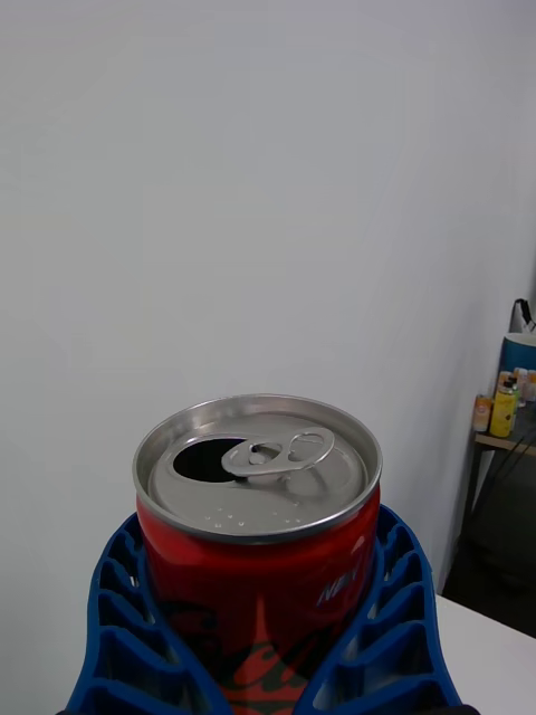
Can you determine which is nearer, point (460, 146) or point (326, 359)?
point (326, 359)

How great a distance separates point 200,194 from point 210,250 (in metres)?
0.037

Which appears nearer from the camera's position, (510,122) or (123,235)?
(123,235)

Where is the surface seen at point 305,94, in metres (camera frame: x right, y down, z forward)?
(0.033, -0.229, 0.375)

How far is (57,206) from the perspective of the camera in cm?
21.2

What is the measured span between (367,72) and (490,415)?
144.4cm

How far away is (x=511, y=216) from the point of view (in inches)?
61.30

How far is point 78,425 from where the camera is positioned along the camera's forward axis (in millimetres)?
241

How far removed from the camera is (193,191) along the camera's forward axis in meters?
0.286

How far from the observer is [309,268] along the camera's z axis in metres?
0.430

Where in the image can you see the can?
(258, 536)

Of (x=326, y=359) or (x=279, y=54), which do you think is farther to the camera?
(x=326, y=359)

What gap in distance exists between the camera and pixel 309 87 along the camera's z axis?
1.240 ft

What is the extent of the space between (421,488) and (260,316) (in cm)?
82.7

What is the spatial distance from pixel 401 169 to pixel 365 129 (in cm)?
13.3

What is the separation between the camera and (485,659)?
575 mm

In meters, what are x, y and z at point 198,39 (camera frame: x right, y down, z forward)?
(-0.042, -0.197, 0.267)

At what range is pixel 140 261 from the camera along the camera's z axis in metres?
0.259
